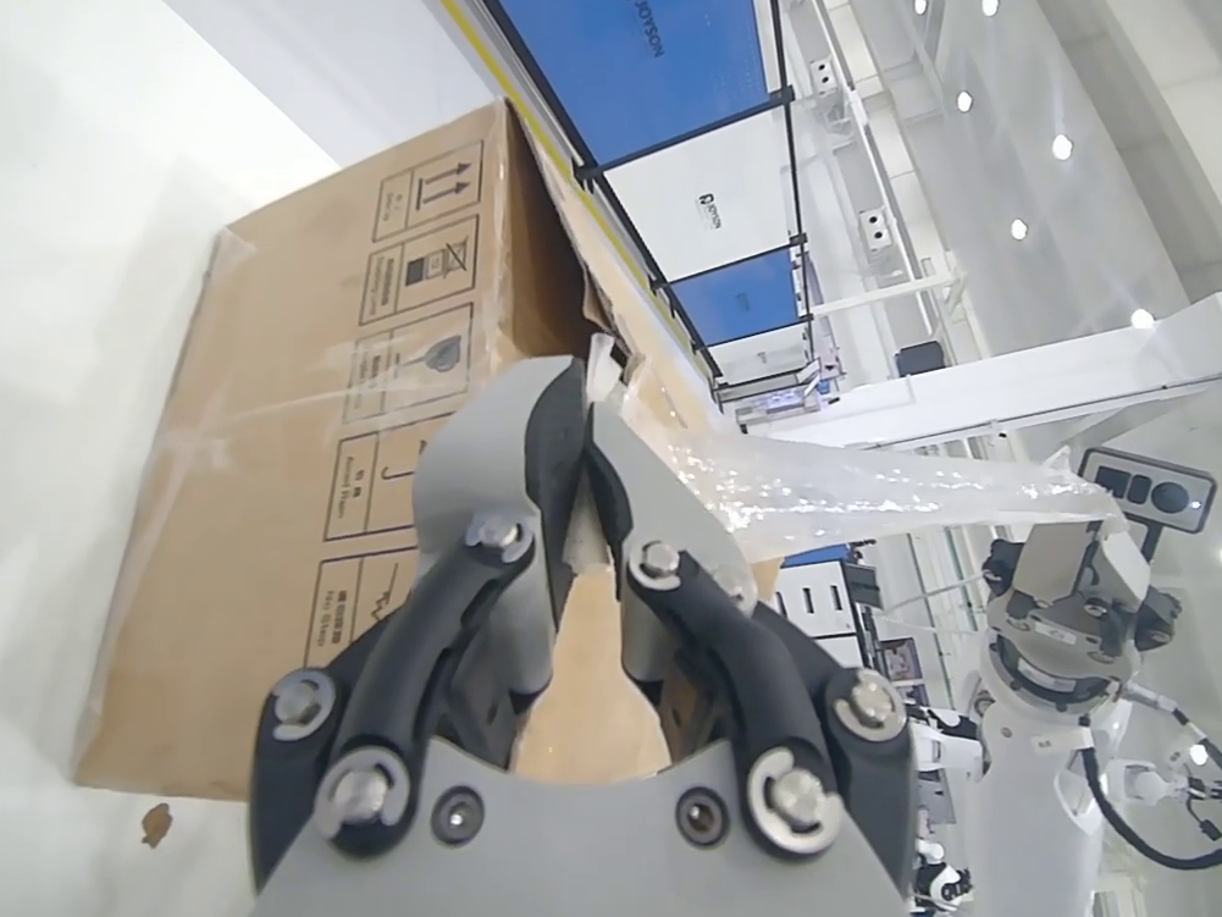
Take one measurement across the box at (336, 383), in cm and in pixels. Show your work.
Physical size ≈ 25.0 cm
Edges: (80, 730), (521, 133)
Size in pixels = √((521 − 80)² + (730 − 133)²) = 742 px
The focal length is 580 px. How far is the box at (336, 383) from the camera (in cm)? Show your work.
Depth = focal length × physical size / size in pixels = 580 × 25.0 / 742 = 19.5 cm
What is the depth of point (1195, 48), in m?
5.661
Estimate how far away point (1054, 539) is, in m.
0.267
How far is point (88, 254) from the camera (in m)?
0.219
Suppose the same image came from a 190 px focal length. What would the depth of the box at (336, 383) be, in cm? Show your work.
Depth = focal length × physical size / size in pixels = 190 × 25.0 / 742 = 6.4 cm
